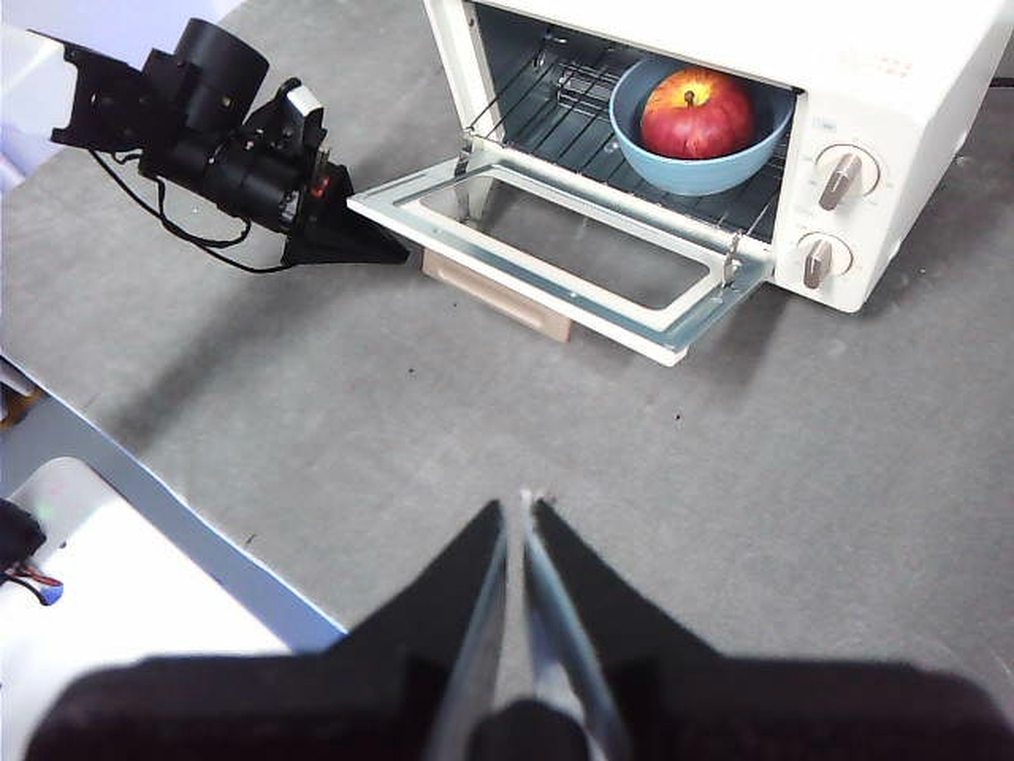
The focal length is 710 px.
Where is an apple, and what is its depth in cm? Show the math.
Position in the image: (699, 111)
Endpoints: (644, 112), (753, 112)
Span in pixels = 753 - 644 = 109 px
Physical span ≈ 7.1 cm
Depth = focal length * physical span / span in pixels = 710 * 7.1 / 109 = 46.2 cm
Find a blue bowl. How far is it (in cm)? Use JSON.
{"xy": [677, 175], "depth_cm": 47.5}
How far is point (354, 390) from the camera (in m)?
0.59
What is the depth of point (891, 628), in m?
0.43
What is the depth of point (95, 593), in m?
0.53
